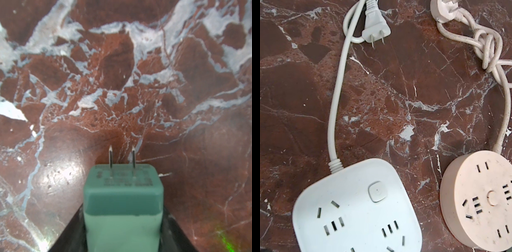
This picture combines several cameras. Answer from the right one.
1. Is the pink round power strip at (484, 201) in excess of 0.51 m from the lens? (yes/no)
No.
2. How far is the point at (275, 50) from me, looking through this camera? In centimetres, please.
24.6 cm.
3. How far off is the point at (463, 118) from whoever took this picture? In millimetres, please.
304 mm.
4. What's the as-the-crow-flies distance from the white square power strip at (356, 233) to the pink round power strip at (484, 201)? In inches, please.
5.5 in.
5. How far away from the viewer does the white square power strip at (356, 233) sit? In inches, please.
7.7 in.
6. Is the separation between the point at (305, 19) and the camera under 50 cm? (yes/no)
Yes.
